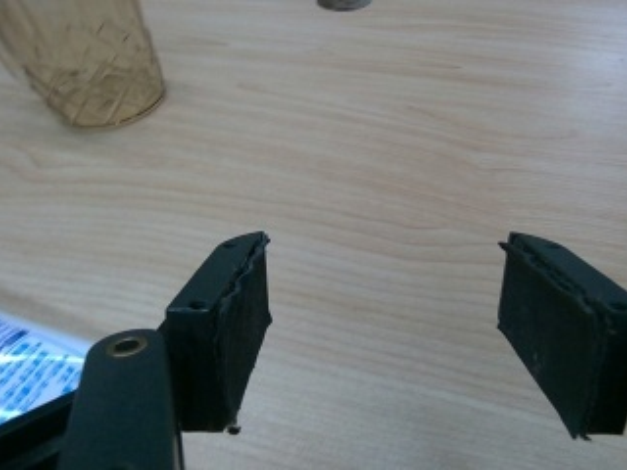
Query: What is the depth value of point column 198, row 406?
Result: Looks like 2.9 in.
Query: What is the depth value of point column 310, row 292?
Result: Looks like 7.0 in.
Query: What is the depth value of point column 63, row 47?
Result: Looks like 9.3 in.
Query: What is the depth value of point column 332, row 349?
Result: Looks like 6.3 in.
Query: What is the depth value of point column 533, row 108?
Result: Looks like 9.9 in.
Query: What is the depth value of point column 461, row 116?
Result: Looks like 9.9 in.
